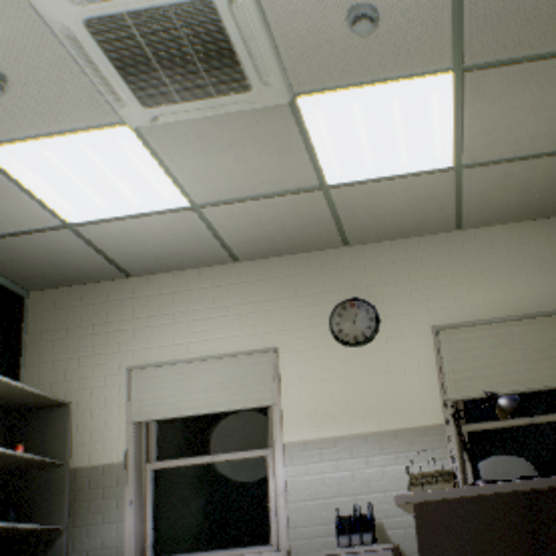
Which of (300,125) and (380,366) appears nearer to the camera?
(300,125)

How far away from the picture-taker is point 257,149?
4537 millimetres

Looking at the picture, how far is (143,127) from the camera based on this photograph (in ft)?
14.2

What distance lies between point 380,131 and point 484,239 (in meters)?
1.72

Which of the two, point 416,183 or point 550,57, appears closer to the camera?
point 550,57

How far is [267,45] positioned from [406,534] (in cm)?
351

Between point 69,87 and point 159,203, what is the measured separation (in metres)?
1.24

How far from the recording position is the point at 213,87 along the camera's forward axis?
3.91 metres

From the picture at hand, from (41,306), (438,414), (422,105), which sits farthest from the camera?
(41,306)

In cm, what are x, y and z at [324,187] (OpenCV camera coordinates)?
(38, -65, 498)

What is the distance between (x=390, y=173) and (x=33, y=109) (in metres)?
2.29

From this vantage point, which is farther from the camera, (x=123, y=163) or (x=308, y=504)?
(x=308, y=504)

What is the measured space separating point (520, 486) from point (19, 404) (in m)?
4.34

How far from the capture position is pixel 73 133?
4.42m

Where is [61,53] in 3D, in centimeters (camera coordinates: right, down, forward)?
(-107, -113, 381)

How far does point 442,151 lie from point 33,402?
380 cm

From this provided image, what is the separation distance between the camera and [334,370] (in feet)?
17.7

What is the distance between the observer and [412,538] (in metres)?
4.67

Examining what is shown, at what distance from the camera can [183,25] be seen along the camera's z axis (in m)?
3.52

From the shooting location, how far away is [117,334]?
6098mm

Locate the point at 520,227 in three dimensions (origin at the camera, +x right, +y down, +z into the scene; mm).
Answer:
(2140, -436, 5457)

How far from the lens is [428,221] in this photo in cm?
543

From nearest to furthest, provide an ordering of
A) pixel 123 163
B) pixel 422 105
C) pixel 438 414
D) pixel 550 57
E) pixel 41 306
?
1. pixel 550 57
2. pixel 422 105
3. pixel 123 163
4. pixel 438 414
5. pixel 41 306
